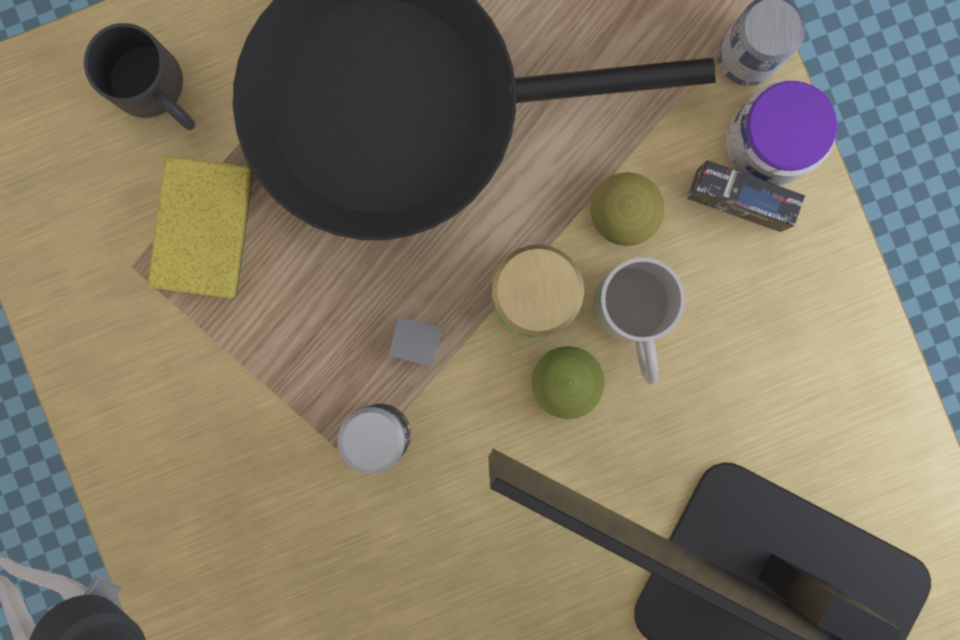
Quick one: depth of the can at pixel column 374, row 438? Answer in a sentence.
In this image, the depth of the can at pixel column 374, row 438 is roughly 139 centimetres.
please estimate depth for the sponge at pixel column 200, row 227
Answer in a sentence.
The sponge at pixel column 200, row 227 is at a depth of 150 centimetres.
Need depth of the surface at column 797, row 178 from the camera. Answer in a sentence.
From the lens, the surface at column 797, row 178 is about 151 centimetres away.
i need the depth for the mug at pixel column 133, row 70
Answer in a sentence.
The camera is separated from the mug at pixel column 133, row 70 by 153 centimetres.
what is distance of the surface at column 500, row 133 to the camera
Answer in a sentence.
Relative to the camera, the surface at column 500, row 133 sits at a depth of 150 centimetres.
What's the distance from my viewpoint to the surface at column 479, row 113? Answer in a sentence.
The surface at column 479, row 113 sits 153 centimetres from the camera.
Please tell me the depth of the surface at column 758, row 636 as seen from the camera. Answer in a sentence.
Relative to the camera, the surface at column 758, row 636 sits at a depth of 151 centimetres.
How far is the surface at column 175, row 221 from where the picture was taken? Answer in a sentence.
The surface at column 175, row 221 lies at roughly 150 centimetres from the camera.
